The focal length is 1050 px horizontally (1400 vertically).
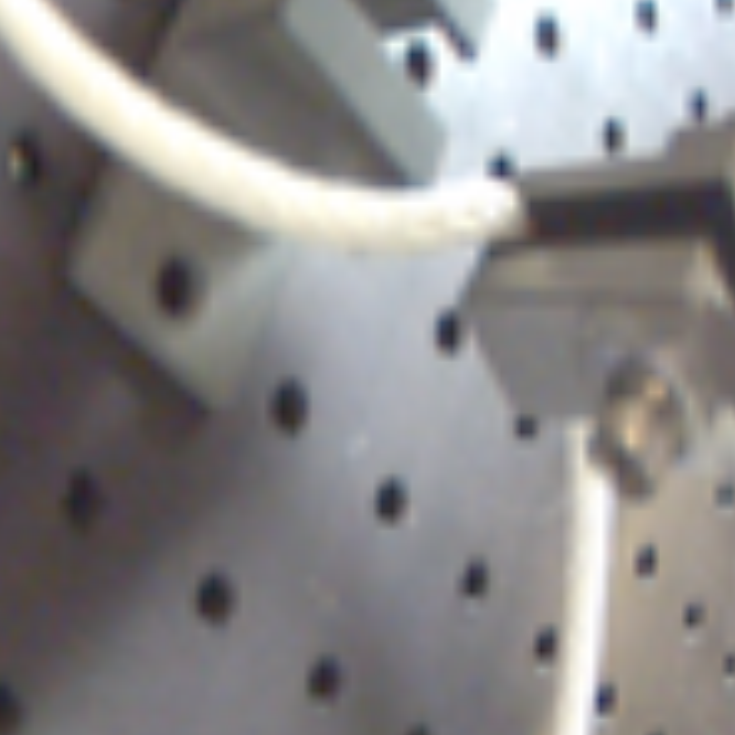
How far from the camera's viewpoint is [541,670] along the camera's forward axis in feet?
0.658

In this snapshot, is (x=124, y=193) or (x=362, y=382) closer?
(x=124, y=193)

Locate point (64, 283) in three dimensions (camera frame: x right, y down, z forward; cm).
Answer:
(-3.9, -0.8, 13.2)

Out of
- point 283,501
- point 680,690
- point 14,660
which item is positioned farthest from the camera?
point 680,690

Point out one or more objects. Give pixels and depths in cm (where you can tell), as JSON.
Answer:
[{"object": "fixture", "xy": [283, 44], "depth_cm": 12.3}, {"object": "cable", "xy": [64, 64]}]

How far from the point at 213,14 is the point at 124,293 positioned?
0.103 ft

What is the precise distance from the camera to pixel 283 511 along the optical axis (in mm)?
158

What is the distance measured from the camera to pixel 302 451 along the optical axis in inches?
6.27

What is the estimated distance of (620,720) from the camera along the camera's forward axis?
0.722ft

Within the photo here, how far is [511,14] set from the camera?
0.185 m

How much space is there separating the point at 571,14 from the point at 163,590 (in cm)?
11.4

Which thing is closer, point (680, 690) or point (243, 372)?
point (243, 372)

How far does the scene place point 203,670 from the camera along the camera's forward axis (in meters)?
0.150

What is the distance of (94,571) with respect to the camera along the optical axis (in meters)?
0.138

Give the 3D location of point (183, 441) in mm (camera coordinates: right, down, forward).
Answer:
(-26, 8, 146)

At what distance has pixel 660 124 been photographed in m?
0.218
